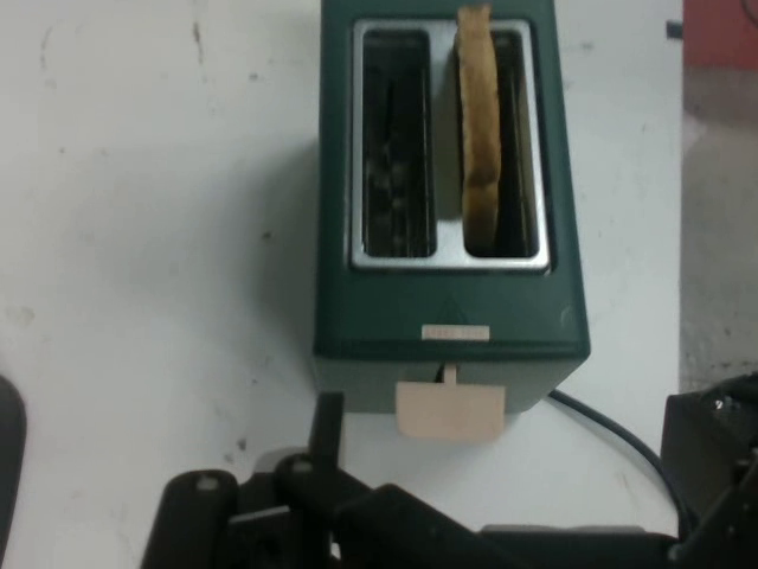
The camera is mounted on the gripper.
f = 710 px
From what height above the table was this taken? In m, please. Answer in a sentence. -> The camera is at 0.467m.
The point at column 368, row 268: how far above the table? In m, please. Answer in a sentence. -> It's 0.159m up.
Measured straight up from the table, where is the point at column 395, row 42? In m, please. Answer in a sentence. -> It's 0.148m up.
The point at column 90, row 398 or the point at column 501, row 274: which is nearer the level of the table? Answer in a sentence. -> The point at column 90, row 398 is lower.
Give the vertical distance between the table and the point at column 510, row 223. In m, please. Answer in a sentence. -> It's 0.133m up.
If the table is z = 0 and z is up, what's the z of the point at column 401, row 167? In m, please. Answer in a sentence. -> Its height is 0.076m.
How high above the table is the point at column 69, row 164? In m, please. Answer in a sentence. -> Its height is 0.000m.
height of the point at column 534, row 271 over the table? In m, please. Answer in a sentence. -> It's 0.158m up.
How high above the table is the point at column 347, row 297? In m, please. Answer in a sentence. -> It's 0.157m up.
